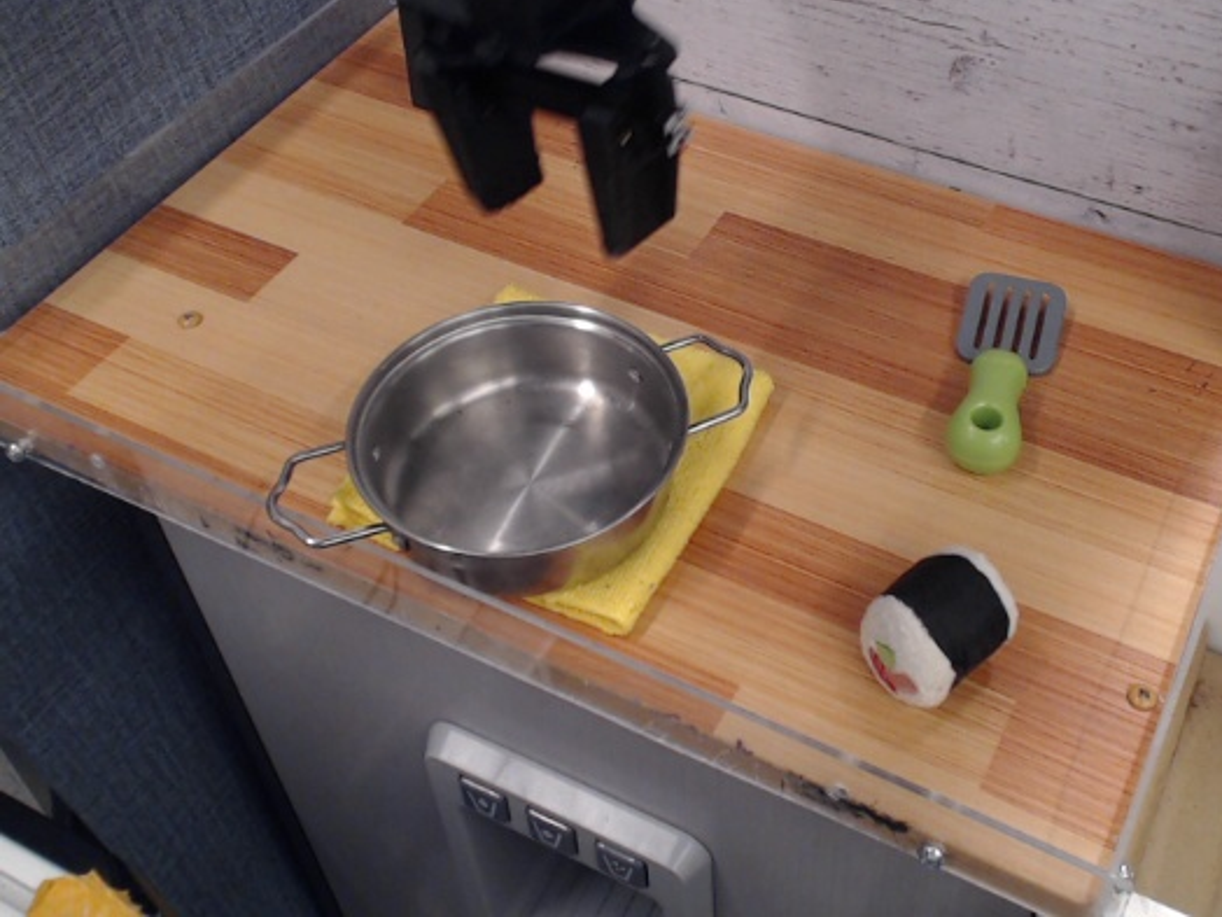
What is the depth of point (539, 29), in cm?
38.4
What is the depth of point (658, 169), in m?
0.415
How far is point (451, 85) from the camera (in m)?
0.421
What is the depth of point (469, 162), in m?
0.437
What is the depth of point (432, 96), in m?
0.427
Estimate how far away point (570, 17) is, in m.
0.392
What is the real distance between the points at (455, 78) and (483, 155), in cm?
2.9
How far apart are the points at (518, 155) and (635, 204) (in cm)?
6.9
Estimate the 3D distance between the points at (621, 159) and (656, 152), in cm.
1.5
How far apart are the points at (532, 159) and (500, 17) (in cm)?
7.5
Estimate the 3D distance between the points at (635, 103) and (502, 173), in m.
0.082
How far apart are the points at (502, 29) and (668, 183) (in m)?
0.065
